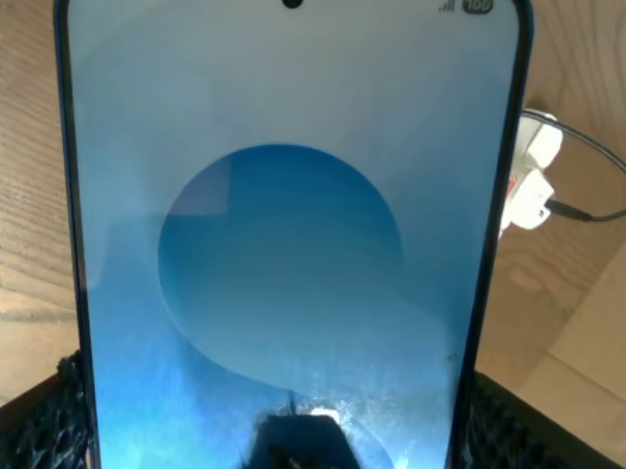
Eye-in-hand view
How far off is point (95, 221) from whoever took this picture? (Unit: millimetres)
76 mm.

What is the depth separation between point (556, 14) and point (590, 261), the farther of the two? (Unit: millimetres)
285 mm.

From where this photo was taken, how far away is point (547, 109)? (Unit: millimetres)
487 mm.

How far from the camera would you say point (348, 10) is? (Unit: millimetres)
69 mm.

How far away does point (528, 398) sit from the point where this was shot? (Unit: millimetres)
774 mm.

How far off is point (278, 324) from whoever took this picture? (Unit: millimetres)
82 mm.

